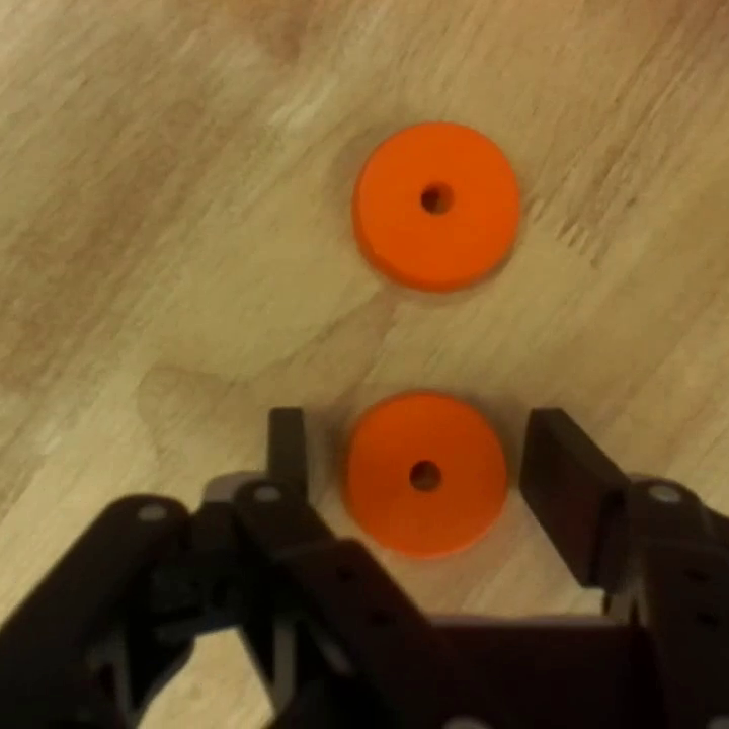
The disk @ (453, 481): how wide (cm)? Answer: approx. 3.6 centimeters
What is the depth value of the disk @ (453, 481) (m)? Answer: approx. 0.161 meters
